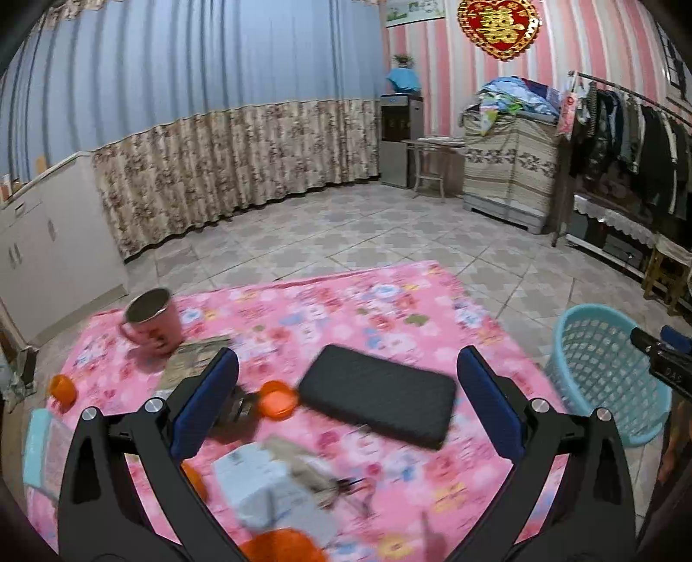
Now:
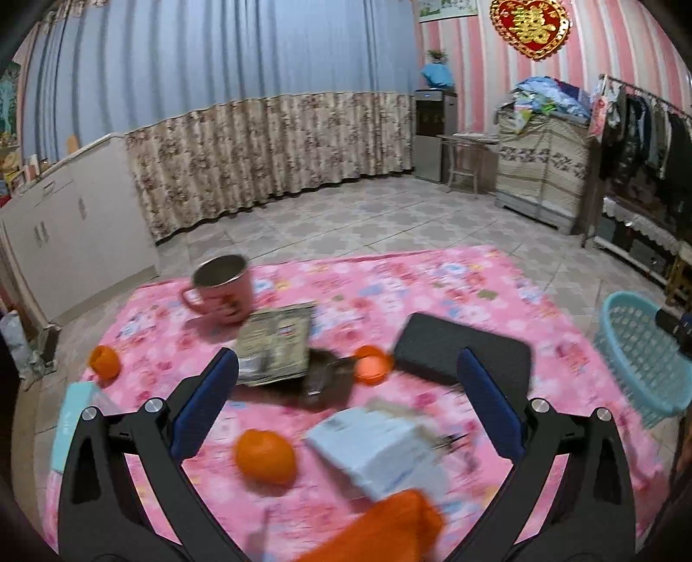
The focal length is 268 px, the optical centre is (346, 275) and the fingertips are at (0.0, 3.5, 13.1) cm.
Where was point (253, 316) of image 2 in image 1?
[181, 348]
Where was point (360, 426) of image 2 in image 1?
[250, 463]
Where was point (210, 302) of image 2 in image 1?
[141, 336]
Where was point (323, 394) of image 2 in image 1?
[230, 427]
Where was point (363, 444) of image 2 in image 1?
[247, 482]
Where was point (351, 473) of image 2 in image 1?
[232, 507]
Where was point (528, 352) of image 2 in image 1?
[452, 387]
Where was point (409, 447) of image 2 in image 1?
[285, 491]
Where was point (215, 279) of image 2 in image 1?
[141, 315]
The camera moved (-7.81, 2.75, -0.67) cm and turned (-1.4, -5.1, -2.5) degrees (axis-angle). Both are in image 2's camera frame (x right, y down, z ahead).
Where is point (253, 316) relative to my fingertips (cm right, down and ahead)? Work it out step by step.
Match in image 1: (181, 348)
Lens distortion: too large to triangulate
Depth ≈ 32.1 cm
Right of the camera ≈ -11.6 cm
Down from the camera ≈ 5.2 cm
From the fingertips = (right, down, depth) - fingertips = (-11.6, 5.2, 32.1) - (0.0, 3.5, 13.1) = (-11.6, 1.7, 19.0) cm
Is that point where the fingertips would close? no
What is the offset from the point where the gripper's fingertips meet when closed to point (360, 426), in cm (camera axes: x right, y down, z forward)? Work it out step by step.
Match in image 1: (250, 463)
Lens distortion: too large to triangulate
Depth ≈ 18.1 cm
Right of the camera ≈ 1.1 cm
Down from the camera ≈ 11.5 cm
From the fingertips = (right, down, depth) - fingertips = (1.1, 11.5, 18.1) - (0.0, 3.5, 13.1) = (1.1, 8.0, 5.0) cm
Is that point where the fingertips would close? no
